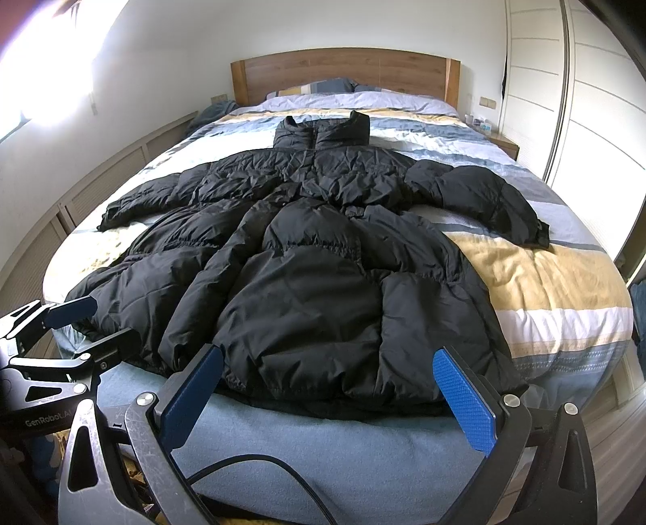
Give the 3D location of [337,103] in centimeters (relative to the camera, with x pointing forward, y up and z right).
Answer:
(133.8, 111.2, 6.7)

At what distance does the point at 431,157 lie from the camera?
657 millimetres

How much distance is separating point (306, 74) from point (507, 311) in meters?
1.977

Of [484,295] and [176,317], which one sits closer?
[176,317]

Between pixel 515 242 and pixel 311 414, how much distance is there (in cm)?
45.0

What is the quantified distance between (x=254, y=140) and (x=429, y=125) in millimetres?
863

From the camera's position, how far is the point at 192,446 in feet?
0.536

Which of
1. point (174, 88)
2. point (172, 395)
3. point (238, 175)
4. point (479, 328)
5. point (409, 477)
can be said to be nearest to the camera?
point (172, 395)

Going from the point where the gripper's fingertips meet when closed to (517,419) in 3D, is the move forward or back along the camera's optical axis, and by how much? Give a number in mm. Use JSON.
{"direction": "back", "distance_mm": 79}

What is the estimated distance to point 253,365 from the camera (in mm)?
195

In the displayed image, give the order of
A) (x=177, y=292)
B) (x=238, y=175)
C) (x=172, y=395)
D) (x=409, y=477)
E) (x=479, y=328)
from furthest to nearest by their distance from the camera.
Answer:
(x=238, y=175) > (x=177, y=292) > (x=479, y=328) > (x=409, y=477) > (x=172, y=395)

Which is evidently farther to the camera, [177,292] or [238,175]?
[238,175]

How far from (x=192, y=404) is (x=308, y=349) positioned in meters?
0.131

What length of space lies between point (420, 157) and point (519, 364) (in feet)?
2.058

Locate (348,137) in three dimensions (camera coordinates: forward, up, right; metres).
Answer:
(0.638, 0.395, 0.060)

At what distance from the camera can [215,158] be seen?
2.441ft

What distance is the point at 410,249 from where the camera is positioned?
326 millimetres

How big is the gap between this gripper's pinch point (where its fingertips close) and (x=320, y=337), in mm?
85

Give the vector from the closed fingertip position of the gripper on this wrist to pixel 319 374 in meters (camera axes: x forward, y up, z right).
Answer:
(0.056, -0.040, -0.007)

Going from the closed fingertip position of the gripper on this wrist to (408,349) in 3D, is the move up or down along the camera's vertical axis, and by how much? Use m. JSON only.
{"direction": "down", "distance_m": 0.026}

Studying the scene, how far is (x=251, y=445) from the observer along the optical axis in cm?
17.4

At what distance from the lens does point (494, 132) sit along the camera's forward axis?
59.43 inches

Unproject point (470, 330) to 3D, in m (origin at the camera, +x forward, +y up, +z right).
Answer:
(0.208, -0.053, 0.138)

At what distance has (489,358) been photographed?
0.602 feet

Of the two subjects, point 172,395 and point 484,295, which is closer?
point 172,395

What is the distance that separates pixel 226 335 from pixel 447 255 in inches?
11.44

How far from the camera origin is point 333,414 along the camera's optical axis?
0.642 ft
